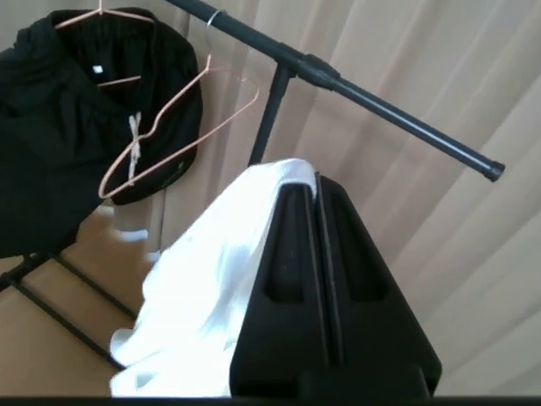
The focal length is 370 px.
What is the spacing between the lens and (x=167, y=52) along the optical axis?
69.4 cm

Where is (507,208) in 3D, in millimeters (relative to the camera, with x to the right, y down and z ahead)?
(540, 11, 800)

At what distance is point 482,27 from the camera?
2.149ft

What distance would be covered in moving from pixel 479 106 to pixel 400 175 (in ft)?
0.78

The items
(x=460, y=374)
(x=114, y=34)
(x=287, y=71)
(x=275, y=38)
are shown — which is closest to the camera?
(x=287, y=71)

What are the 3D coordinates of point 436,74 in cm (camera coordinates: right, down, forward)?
(34.6, -26.7, 73.8)

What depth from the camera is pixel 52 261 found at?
1.45m

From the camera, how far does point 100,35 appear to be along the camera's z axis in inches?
26.36

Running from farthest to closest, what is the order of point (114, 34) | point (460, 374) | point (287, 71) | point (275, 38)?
1. point (460, 374)
2. point (275, 38)
3. point (114, 34)
4. point (287, 71)

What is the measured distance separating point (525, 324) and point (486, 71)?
67.6 cm

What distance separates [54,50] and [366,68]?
0.62m

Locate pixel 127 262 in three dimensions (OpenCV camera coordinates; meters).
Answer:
(-0.600, 0.248, 1.560)

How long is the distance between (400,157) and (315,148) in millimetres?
228

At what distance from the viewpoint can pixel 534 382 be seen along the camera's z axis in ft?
3.34

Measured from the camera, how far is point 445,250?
0.94 m

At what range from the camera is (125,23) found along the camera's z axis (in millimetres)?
671

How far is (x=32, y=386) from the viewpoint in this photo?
45.02 inches

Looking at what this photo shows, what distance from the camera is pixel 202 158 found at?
1.21 metres

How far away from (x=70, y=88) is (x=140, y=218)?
98.9 centimetres

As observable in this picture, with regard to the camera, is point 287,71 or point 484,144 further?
point 484,144

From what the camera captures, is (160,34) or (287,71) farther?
(160,34)

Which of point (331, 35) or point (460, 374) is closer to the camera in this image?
point (331, 35)

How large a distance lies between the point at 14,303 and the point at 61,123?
961 millimetres
